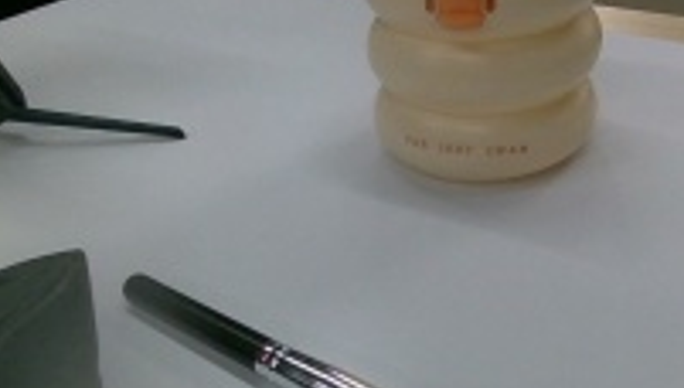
Input: What depth would a depth sensor at the camera report for the thin brush @ column 96, row 127?
A. 1.718 m B. 0.833 m C. 3.541 m D. 0.404 m
Output: D
Input: Of point column 15, row 103 and point column 498, row 253, which has the smaller depth?
A. point column 498, row 253 B. point column 15, row 103
Output: A
Input: Camera distance of point column 335, row 76?
A. 0.240 m B. 0.444 m
Output: B
Input: Find the distance between point column 539, row 239 and the camera.
A. 0.281 m B. 0.093 m C. 0.194 m D. 0.134 m
Output: A
Input: From the camera's point of view, which is nearer: point column 151, row 325 or point column 52, row 117?
A. point column 151, row 325 B. point column 52, row 117
Output: A
Input: What's the camera depth reading for point column 624, row 212?
A. 0.291 m B. 0.163 m
Output: A
Input: Next, the distance between the thin brush @ column 96, row 127 and point column 15, row 103.
A. 0.030 m B. 0.088 m C. 0.043 m D. 0.061 m
Output: C
Input: If I drew a straight line from point column 52, row 117 to point column 498, row 253, how long would it be?
A. 0.733 m B. 0.256 m C. 0.434 m
Output: B
